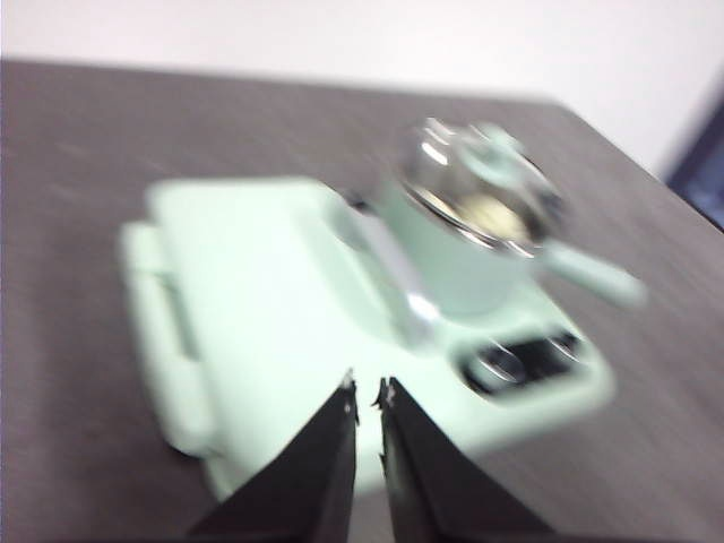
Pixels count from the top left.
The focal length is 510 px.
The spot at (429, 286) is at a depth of 0.430 m.
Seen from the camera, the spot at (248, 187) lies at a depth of 0.441 m.
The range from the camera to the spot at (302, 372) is 0.322 m.
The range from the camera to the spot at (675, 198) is 0.923 m.
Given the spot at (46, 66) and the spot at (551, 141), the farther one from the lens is the spot at (551, 141).
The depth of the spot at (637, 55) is 1.119 m.
